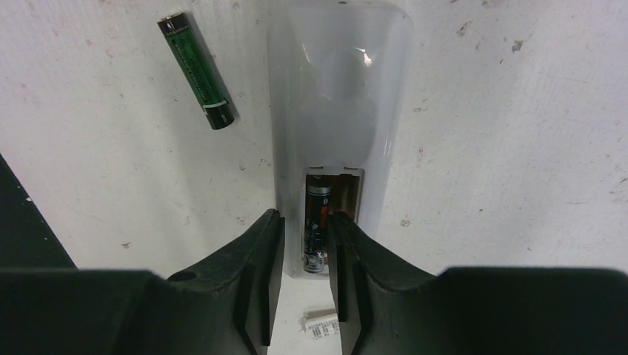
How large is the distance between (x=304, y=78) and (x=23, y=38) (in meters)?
0.107

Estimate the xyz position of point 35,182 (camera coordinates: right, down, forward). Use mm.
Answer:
(-136, 3, 156)

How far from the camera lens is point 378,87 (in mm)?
114

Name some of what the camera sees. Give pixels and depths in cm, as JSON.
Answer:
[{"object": "white remote control", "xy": [337, 111], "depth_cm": 11.5}, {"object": "small white barcoded tag", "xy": [322, 325], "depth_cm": 21.6}]

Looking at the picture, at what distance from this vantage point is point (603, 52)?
12.0 cm

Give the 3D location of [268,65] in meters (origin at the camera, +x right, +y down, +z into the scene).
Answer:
(-0.016, -0.042, 0.119)

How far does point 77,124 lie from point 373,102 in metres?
0.126

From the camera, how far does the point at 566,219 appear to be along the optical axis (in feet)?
0.554

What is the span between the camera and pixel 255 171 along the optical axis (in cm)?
15.2

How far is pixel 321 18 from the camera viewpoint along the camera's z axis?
101 millimetres

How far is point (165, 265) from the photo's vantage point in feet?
0.631

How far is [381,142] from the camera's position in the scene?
0.429 feet

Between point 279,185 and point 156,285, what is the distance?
0.106m

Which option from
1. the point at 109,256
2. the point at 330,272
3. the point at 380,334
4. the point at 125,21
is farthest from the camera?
the point at 109,256

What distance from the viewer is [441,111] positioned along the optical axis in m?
0.134

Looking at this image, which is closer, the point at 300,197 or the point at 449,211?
the point at 300,197

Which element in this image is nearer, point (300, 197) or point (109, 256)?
point (300, 197)

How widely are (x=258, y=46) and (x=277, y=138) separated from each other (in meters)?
0.035
